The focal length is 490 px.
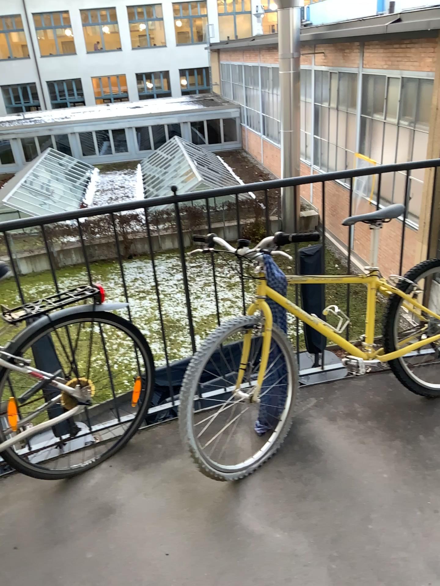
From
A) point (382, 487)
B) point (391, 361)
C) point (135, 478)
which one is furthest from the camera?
point (391, 361)

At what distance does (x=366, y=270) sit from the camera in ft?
7.15

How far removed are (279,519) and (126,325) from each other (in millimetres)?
922

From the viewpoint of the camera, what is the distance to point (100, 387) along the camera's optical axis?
79.2 inches

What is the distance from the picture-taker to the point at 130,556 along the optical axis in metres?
1.63

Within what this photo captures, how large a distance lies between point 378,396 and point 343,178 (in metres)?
1.01

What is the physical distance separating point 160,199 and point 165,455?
41.4 inches

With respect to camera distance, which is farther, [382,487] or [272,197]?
[272,197]

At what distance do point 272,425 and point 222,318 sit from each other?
0.56m

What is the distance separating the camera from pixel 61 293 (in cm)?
185

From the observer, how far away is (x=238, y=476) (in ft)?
6.11

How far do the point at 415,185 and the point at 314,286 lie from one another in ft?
2.03

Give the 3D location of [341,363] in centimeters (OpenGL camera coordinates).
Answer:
(61, -39, -244)

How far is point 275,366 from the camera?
2.16m

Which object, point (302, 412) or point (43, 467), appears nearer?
point (43, 467)

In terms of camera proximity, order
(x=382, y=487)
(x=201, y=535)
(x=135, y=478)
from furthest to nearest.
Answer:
(x=135, y=478)
(x=382, y=487)
(x=201, y=535)

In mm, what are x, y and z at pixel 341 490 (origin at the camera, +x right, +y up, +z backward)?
(455, -756, -1812)

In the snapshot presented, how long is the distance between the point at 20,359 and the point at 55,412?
0.88ft

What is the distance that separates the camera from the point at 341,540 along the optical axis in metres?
1.63

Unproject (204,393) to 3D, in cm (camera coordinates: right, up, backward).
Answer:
(-7, -48, -218)

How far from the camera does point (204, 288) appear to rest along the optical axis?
6.82ft

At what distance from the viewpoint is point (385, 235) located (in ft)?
7.32

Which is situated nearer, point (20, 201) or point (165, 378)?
point (20, 201)
